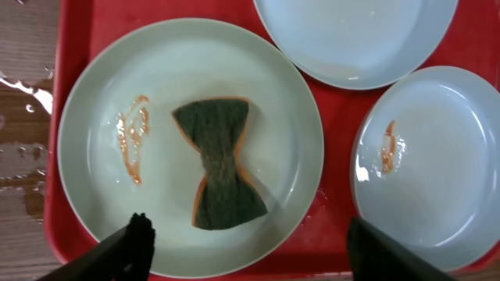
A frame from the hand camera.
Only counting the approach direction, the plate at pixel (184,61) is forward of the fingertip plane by 13 cm.
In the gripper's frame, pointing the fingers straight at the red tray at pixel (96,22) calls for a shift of 11 cm left and 7 cm up.
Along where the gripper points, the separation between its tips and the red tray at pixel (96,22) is 13 cm.
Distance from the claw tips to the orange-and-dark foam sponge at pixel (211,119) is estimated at 9 cm.
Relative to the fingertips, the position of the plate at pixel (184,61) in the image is higher.
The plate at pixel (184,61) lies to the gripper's left.
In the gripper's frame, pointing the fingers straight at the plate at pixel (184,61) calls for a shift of 5 cm left and 4 cm up.
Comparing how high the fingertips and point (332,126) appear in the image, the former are lower.
